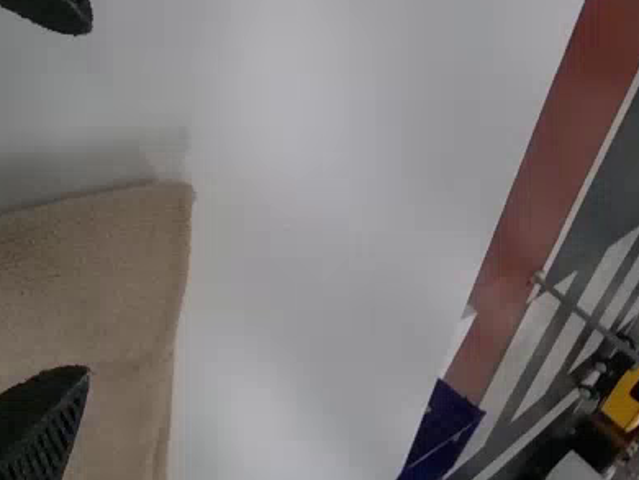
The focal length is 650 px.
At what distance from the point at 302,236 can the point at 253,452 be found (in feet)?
0.840

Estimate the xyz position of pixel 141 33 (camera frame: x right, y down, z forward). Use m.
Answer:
(-0.075, -0.088, 0.270)

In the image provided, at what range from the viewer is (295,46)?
328 mm

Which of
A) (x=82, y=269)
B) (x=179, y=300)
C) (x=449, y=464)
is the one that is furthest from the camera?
(x=449, y=464)

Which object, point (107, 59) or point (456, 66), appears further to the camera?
point (456, 66)

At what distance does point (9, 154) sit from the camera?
26.7 centimetres

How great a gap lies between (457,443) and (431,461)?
0.128 meters

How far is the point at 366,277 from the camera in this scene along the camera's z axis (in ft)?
1.743

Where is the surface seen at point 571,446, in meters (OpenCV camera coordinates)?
(3.264, 2.677, 8.354)

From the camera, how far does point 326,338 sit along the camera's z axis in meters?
0.552

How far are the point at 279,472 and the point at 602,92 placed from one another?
8.618ft

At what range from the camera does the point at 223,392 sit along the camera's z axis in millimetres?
498

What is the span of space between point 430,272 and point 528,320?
3846 mm

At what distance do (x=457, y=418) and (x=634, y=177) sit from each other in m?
2.300

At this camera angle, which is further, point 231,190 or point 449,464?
point 449,464

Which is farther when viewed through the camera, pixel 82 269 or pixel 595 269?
pixel 595 269

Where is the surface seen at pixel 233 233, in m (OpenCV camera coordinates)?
(-0.051, -0.004, 0.390)

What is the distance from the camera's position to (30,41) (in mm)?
244

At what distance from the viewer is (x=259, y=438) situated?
1.936 ft

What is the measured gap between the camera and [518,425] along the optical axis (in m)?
6.089

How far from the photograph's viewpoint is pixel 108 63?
0.270 metres

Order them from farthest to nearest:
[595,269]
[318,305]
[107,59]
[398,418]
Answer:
[595,269] > [398,418] > [318,305] > [107,59]

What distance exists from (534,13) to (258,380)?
0.350 m
